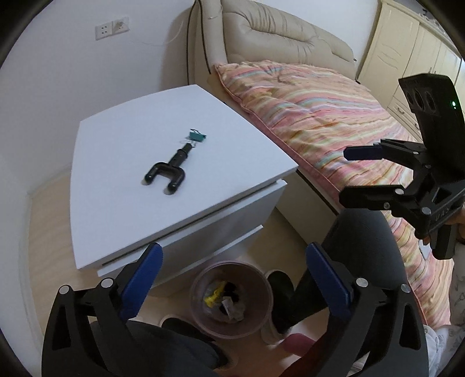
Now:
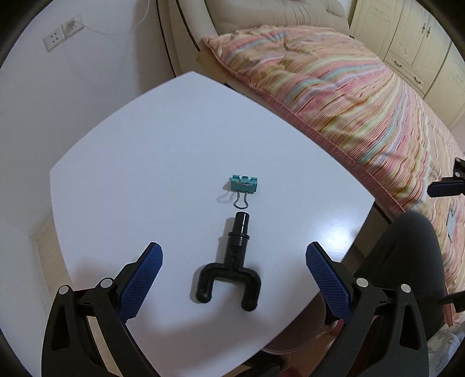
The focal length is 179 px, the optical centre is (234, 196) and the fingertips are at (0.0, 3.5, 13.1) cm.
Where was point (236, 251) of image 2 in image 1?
[176, 157]
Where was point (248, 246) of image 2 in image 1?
[186, 161]
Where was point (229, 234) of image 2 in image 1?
[177, 151]
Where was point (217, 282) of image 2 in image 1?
[159, 176]
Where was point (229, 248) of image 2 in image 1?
[174, 156]
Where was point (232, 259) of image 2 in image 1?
[172, 160]
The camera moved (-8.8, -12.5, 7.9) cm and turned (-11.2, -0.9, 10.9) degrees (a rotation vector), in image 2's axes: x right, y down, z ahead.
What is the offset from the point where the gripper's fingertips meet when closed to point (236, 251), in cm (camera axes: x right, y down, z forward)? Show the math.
Same point in image 1: (176, 157)
Lens distortion: small
Corrected for the turn = (176, 157) rotated by (11.2, 0.9, -10.9) degrees = (166, 131)
Disparity in y = 131 - 251 = -120 px
Pixels from centre = 131 - 196 = -65 px
Depth = (focal length * move down - pixels from centre * move ahead) / disparity = (179 * (-12.5) - (-65) * 7.9) / (-120) = (-2237.5 - (-513.5)) / (-120) = -1724 / (-120) = 14.4 cm
Right of the camera: about 0.1 cm
Down from the camera: about 4.6 cm
From the fingertips = (right, down, depth) - fingertips = (0.1, 4.6, 14.4) - (0.0, 3.5, 13.1) = (0.1, 1.1, 1.3) cm
Would the fingertips close on that exact spot? maybe
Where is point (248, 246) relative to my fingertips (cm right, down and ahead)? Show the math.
Same point in image 1: (186, 161)
Lens distortion: small
Corrected for the turn = (186, 161) rotated by (11.2, 0.9, -10.9) degrees = (177, 133)
Disparity in y = 133 - 246 = -113 px
Pixels from centre = 133 - 196 = -63 px
Depth = (focal length * move down - pixels from centre * move ahead) / disparity = (179 * (-12.5) - (-63) * 7.9) / (-113) = (-2237.5 - (-497.7)) / (-113) = -1739.8 / (-113) = 15.4 cm
Right of the camera = (x - centre x) * depth / focal length = (248 - 234) * 15.4 / 179 = 1.2 cm
Down from the camera = (y - centre y) * depth / focal length = (246 - 196) * 15.4 / 179 = 4.3 cm
From the fingertips = (right, down, depth) - fingertips = (1.2, 4.3, 15.4) - (0.0, 3.5, 13.1) = (1.2, 0.8, 2.3) cm
Would the fingertips close on that exact spot? no
